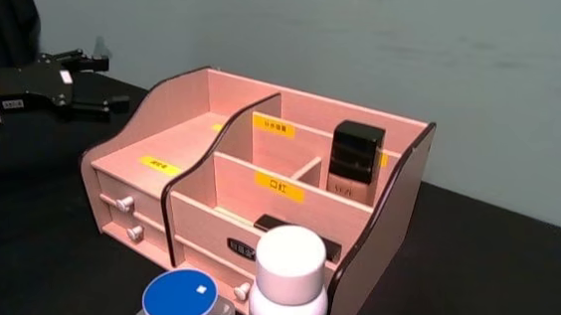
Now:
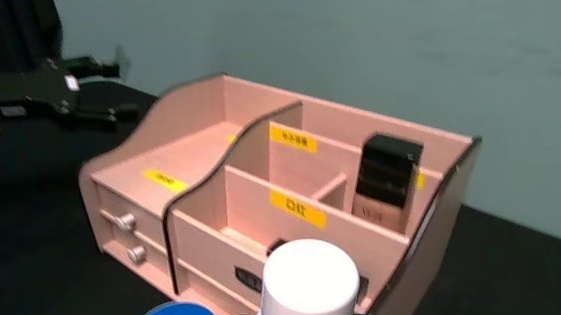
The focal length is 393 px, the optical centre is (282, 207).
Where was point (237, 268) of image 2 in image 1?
[229, 239]
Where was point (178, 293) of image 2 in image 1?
[175, 266]
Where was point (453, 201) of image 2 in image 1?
[412, 177]
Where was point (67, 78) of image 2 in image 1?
[61, 72]
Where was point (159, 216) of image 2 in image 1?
[158, 197]
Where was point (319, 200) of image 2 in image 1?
[298, 179]
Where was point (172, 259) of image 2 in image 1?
[170, 235]
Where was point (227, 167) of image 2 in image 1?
[216, 153]
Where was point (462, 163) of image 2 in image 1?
[418, 144]
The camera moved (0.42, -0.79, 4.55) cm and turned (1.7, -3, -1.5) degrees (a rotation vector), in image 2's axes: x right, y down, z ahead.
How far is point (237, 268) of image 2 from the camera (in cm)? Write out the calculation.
Same point in image 1: (229, 239)
Lens distortion: small
Without the rotation = (229, 239) rotated by (-1.7, 3, 1.5) degrees = (249, 249)
Parallax in y = 249 - 268 = -19 px
Pixels from centre = 249 - 207 = 42 px
Depth = (focal length × move down - pixels from centre × move ahead) / parallax = (393 × (-0.79) - 42 × 4.55) / (-19) = (-310.47 - 191.1) / (-19) = -501.57 / (-19) = 26.4 cm
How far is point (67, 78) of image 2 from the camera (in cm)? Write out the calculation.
Same point in image 1: (61, 72)
Lens distortion: small
Without the rotation = (61, 72) rotated by (-1.7, 3, 1.5) degrees = (93, 83)
Parallax in x = 93 - 67 = 26 px
Pixels from centre = 93 - 282 = -189 px
Depth = (focal length × move right - pixels from centre × move ahead) / parallax = (393 × 0.42 - (-189) × 4.55) / 26 = (165.06 - (-859.95)) / 26 = 1025.01 / 26 = 39.4 cm
